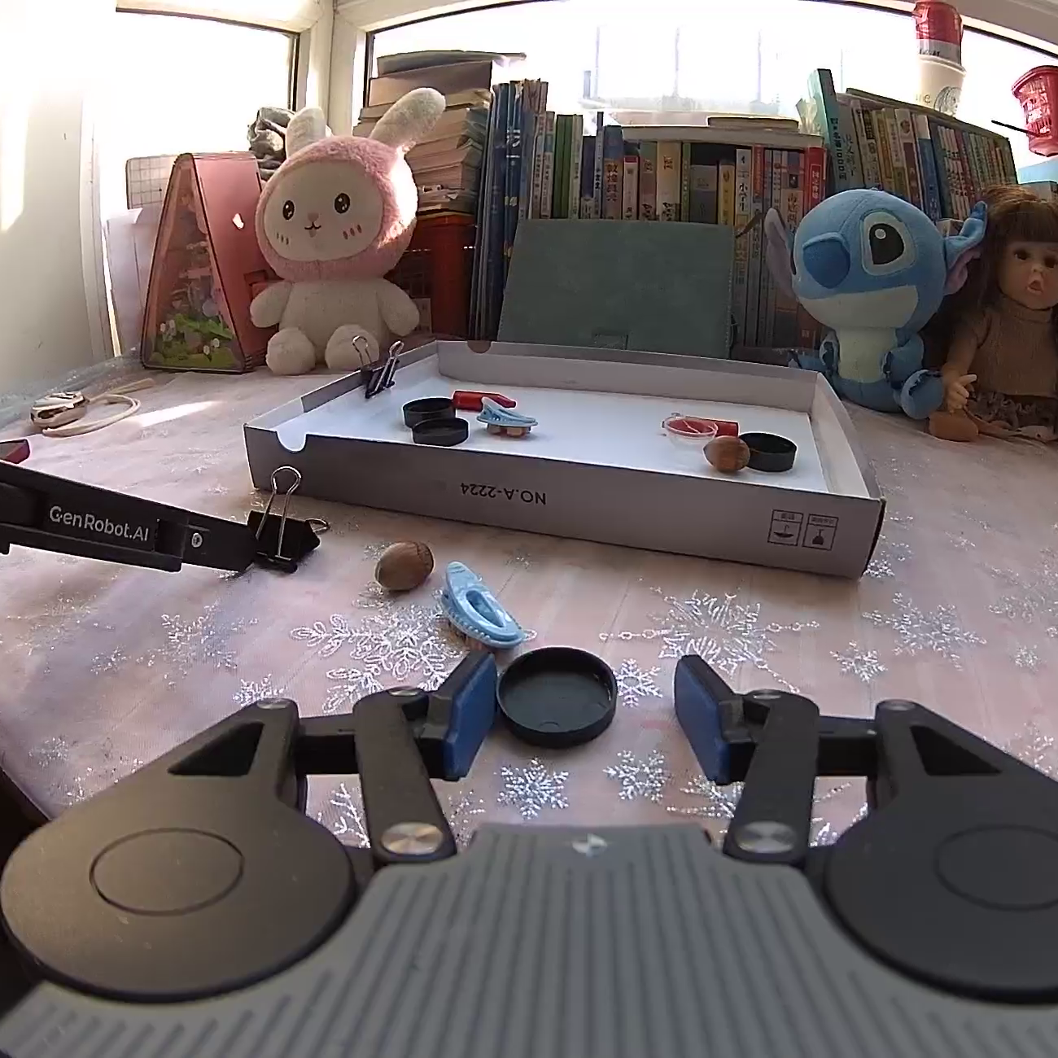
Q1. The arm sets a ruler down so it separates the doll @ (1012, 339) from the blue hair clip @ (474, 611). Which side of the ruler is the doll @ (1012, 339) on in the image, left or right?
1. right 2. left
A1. 1

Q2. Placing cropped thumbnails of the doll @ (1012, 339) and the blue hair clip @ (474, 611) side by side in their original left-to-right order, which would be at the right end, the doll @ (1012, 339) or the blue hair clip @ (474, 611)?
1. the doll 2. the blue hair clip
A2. 1

